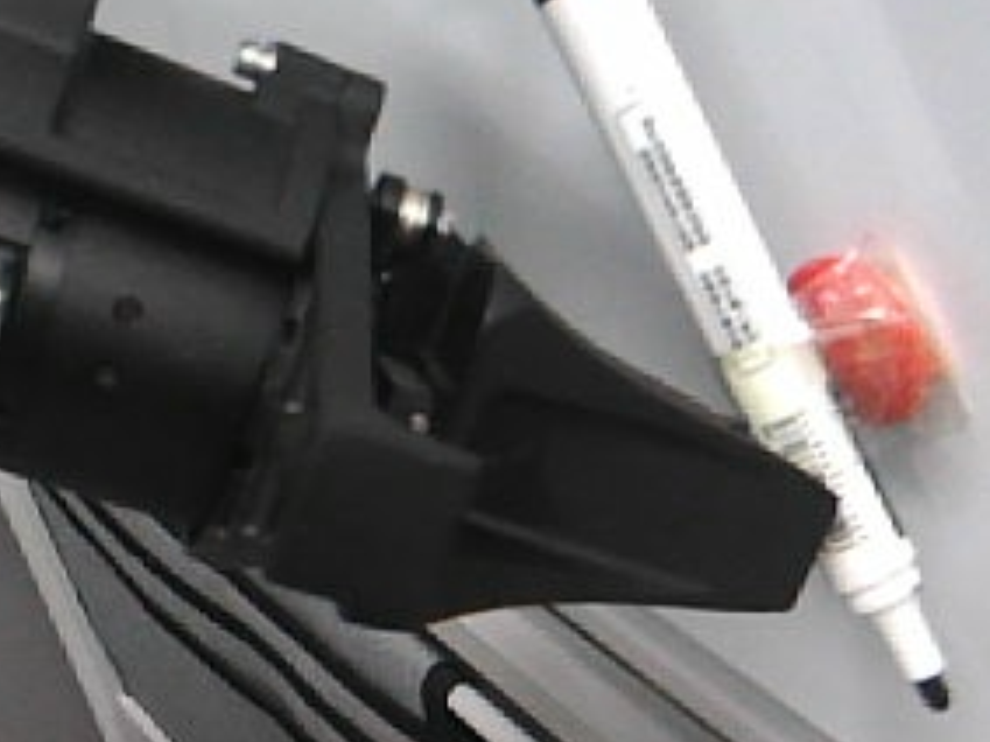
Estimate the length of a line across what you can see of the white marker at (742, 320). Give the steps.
Physical span: about 1.4 cm
Opposite edges: (707, 338), (788, 297)
Span in the image = sqrt((788 - 707)^2 + (338 - 297)^2) = 91 px
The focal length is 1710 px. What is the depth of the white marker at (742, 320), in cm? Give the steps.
Distance = focal length * physical span / span in the image = 1710 * 1.4 / 91 = 26.3 cm
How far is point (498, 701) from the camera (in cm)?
54.3
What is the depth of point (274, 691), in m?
0.714
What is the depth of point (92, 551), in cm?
89.6
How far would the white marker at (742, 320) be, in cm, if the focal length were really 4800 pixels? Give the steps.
Distance = focal length * physical span / span in the image = 4800 * 1.4 / 91 = 73.8 cm
